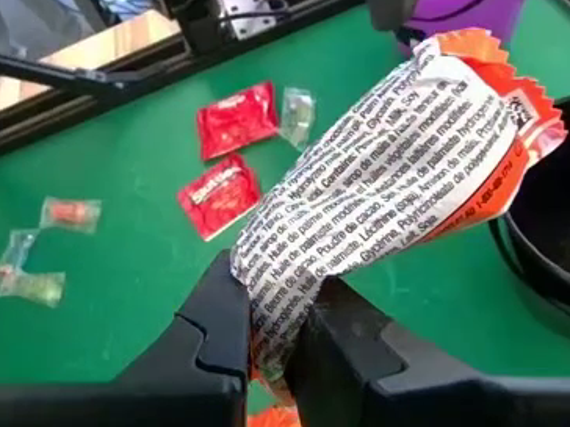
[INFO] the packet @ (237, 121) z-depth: 22 in.
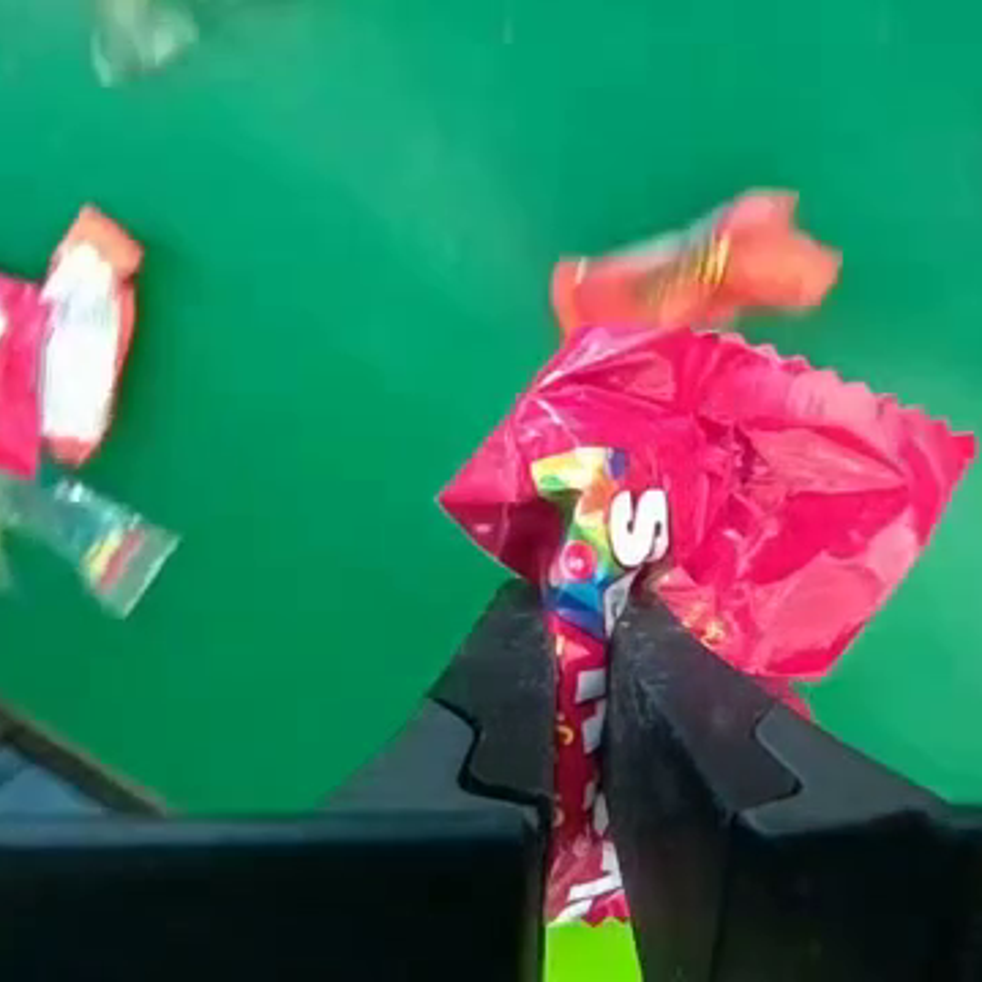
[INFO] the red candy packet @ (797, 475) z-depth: 5 in.
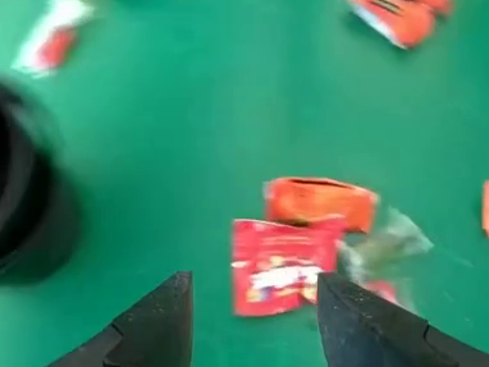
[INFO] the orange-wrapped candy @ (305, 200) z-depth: 12 in.
